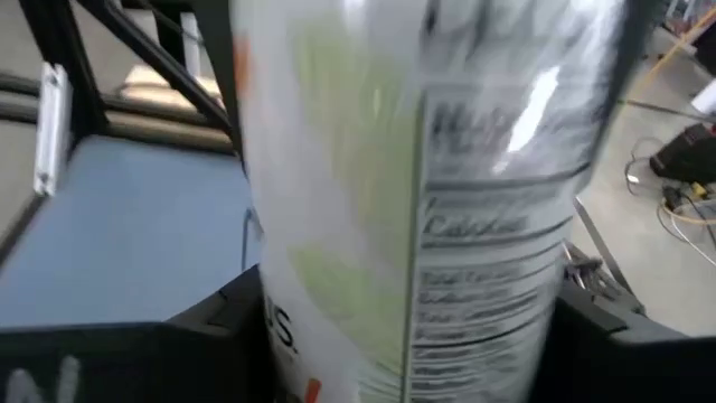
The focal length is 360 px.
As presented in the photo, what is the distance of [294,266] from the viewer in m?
0.06

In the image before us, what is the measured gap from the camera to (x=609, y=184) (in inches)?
99.44

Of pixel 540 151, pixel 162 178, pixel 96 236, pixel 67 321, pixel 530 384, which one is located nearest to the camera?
pixel 540 151

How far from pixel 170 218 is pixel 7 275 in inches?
6.46

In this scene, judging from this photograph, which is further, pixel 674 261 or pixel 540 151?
pixel 674 261

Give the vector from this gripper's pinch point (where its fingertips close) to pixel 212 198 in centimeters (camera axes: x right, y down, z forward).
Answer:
(-22.4, -2.6, 40.1)

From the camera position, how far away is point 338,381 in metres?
0.07

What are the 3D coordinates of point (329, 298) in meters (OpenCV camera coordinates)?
(-0.006, 0.015, 0.060)

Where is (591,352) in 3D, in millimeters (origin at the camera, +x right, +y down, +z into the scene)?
(41, 27, 65)

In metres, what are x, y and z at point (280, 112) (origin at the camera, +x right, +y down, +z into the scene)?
(-0.012, -0.013, 0.053)

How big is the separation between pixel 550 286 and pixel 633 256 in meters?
2.52

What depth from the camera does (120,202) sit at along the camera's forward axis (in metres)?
0.47

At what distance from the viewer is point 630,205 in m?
2.41

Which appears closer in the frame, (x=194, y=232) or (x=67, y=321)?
(x=67, y=321)

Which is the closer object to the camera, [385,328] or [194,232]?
[385,328]

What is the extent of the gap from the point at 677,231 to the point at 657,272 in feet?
1.79

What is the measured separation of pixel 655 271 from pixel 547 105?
2.58 meters

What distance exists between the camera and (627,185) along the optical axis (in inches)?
101.19

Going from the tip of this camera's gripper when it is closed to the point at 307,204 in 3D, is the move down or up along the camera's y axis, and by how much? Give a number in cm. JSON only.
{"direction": "up", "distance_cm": 1.8}

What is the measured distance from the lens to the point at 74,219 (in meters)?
0.44

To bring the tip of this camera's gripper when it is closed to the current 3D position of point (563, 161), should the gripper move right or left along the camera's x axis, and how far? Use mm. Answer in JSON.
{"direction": "right", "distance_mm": 19}

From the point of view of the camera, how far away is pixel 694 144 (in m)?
2.52

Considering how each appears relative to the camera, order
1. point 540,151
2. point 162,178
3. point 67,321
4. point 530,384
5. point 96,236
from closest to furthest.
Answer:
1. point 540,151
2. point 530,384
3. point 67,321
4. point 96,236
5. point 162,178

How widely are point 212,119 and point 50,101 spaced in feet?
0.60

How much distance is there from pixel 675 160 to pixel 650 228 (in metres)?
0.73

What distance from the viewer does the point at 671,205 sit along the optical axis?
8.255 ft

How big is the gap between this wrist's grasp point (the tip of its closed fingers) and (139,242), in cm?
43.6
